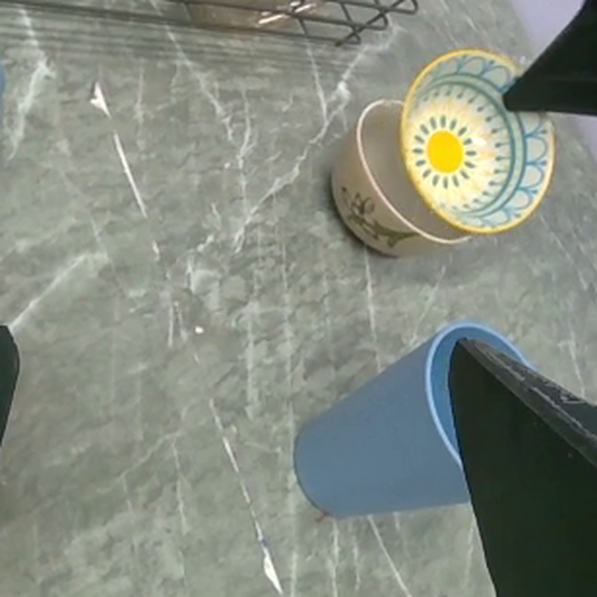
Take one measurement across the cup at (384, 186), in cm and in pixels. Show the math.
Real size ≈ 9.6 cm
Edges: (353, 128), (420, 253)
Size in the image = √((420 − 353)² + (253 − 128)²) = 142 px
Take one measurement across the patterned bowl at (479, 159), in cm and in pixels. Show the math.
Real size ≈ 12.2 cm
Edges: (427, 67), (524, 219)
Size in the image = √((524 − 427)² + (219 − 67)²) = 180 px
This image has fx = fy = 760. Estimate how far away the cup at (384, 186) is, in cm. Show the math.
Distance = focal length × real size ÷ size in the image = 760 × 9.6 ÷ 142 = 51.4 cm
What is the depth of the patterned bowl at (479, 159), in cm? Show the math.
Distance = focal length × real size ÷ size in the image = 760 × 12.2 ÷ 180 = 51.5 cm
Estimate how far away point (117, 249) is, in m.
0.44
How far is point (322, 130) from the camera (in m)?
0.60
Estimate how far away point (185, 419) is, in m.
0.42
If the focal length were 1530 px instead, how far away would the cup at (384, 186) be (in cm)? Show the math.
Distance = focal length × real size ÷ size in the image = 1530 × 9.6 ÷ 142 = 103.4 cm
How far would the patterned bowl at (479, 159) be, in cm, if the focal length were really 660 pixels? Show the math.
Distance = focal length × real size ÷ size in the image = 660 × 12.2 ÷ 180 = 44.7 cm
